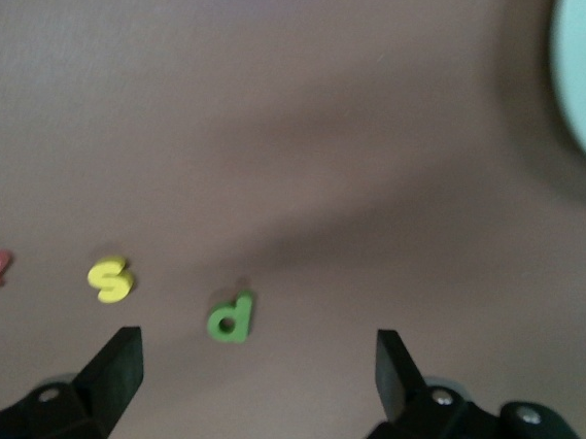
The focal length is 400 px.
How far in front of the end effector tip, along its axis, is the blue plate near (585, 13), in centimetres? Answer in JSON.
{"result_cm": 5.4}
If you want to line up with the blue plate, is it a left or a right move? Answer in JSON.
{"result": "right"}
